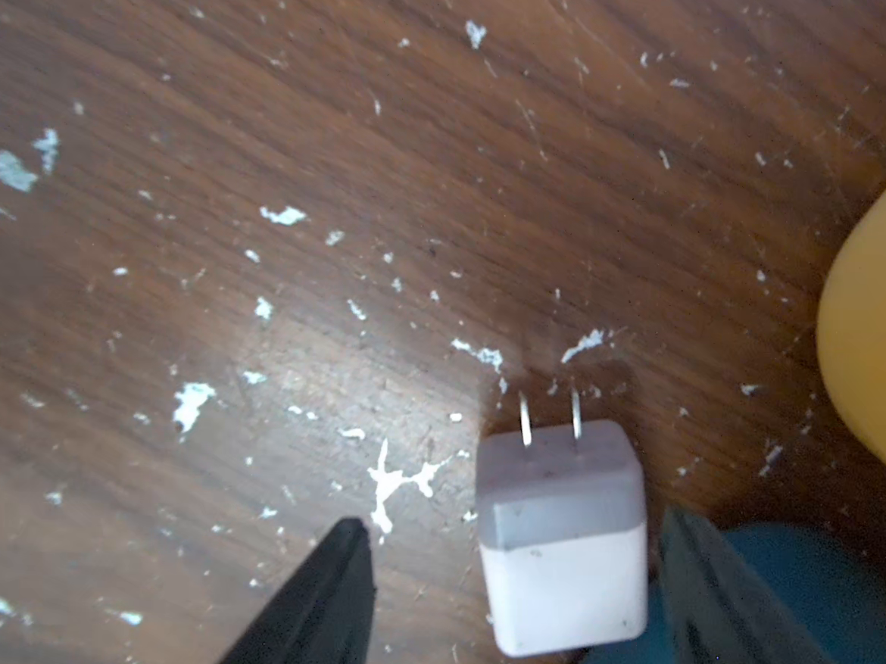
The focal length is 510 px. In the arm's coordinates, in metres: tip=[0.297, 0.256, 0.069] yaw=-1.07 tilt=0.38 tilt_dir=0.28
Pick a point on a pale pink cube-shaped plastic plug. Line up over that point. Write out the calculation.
Pale pink cube-shaped plastic plug: at (563, 556)
Spot straight below the gripper: (487, 427)
Error right in the picture ≈ 0.017 m
Error up in the picture ≈ -0.021 m
Picture right, in the arm's axes = (cos(yaw), sin(yaw)) = (cos(-1.07), sin(-1.07)) = (0.480, -0.877)
Picture up, in the arm's axes = (-sin(yaw), cos(yaw)) = (0.877, 0.480)
Move = error right × picture right + error up × picture up = 0.017 × (0.480, -0.877) + (-0.021) × (0.877, 0.480) = (-0.010, -0.025) m
New position = tip + move = (0.297, 0.256) + (-0.010, -0.025) = (0.287, 0.231) m
Length of the move = √((-0.010)² + (-0.025)²) = 0.027 m
Lined up to begin with (within 0.02 m)? 0.027 ≥ 0.02, so no
